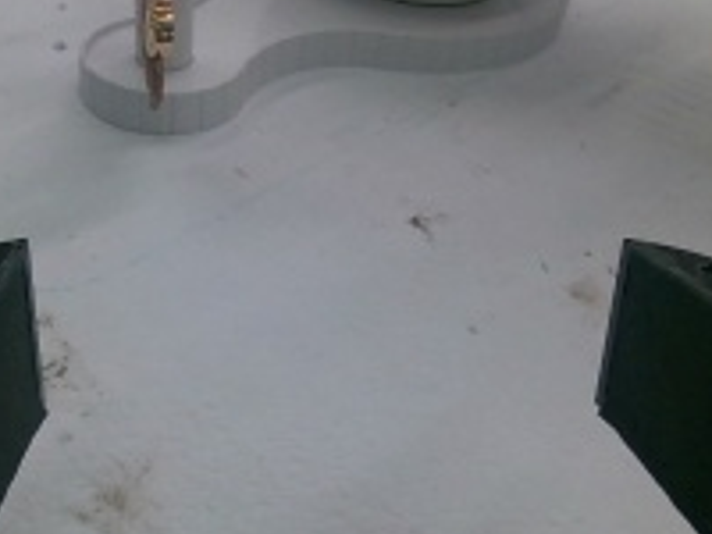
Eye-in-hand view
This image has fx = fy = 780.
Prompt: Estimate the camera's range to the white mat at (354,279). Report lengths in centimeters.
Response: ~22.3 cm.

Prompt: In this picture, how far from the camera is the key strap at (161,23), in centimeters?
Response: ~21.4 cm.

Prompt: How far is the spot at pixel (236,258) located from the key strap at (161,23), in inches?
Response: ~2.7 in.

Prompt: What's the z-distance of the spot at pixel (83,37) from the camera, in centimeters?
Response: ~30.7 cm.

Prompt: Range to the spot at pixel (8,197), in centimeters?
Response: ~22.3 cm.

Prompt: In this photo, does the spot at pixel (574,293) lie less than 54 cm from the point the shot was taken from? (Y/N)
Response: Y.

